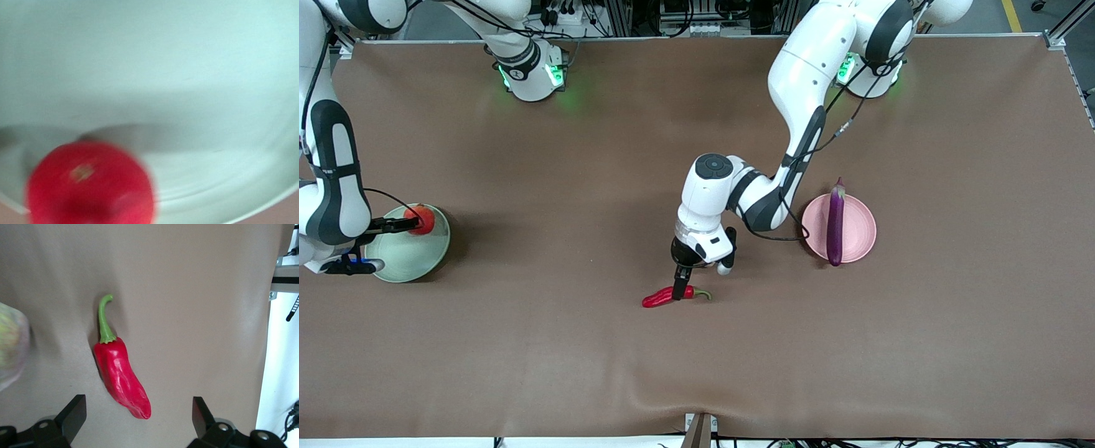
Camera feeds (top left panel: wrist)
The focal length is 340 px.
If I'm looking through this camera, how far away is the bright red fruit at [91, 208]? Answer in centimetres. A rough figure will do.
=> 16 cm
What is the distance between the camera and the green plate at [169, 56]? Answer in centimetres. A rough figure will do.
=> 19 cm
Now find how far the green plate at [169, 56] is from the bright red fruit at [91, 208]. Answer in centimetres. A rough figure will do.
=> 9 cm
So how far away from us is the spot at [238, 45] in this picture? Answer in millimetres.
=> 186 mm
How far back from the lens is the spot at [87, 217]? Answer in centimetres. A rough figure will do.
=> 16 cm
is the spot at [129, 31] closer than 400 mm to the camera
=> yep
